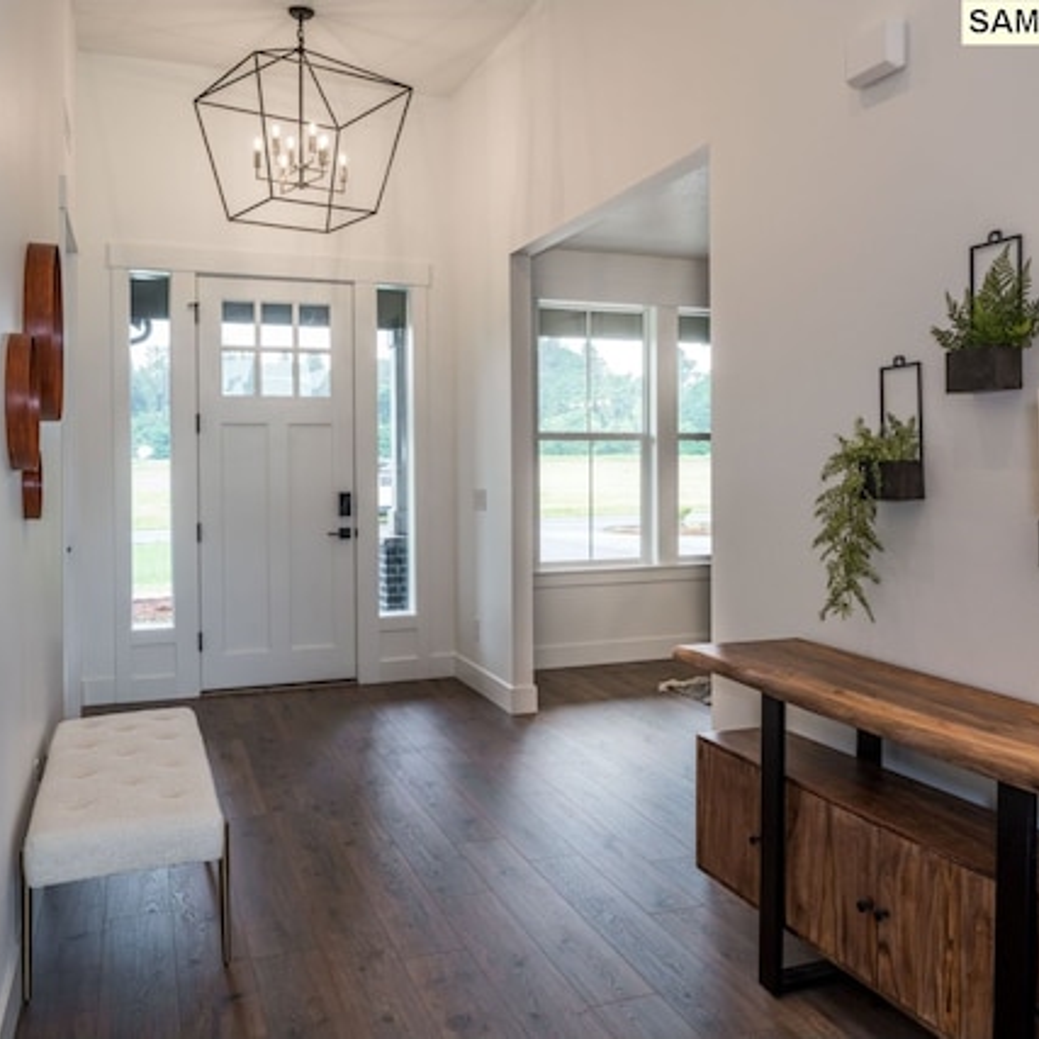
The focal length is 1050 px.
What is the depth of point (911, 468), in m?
2.604
